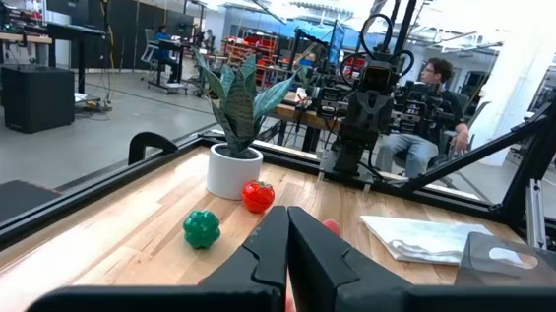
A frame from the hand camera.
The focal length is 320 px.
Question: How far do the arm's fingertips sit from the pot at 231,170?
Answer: 44.0 cm

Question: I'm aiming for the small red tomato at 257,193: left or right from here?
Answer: Left

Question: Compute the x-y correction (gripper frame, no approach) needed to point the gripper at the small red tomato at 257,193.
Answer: Left: 2.0 cm and down: 16.0 cm

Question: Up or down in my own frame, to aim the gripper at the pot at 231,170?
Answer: Down

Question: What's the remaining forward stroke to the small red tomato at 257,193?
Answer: 37.4 cm

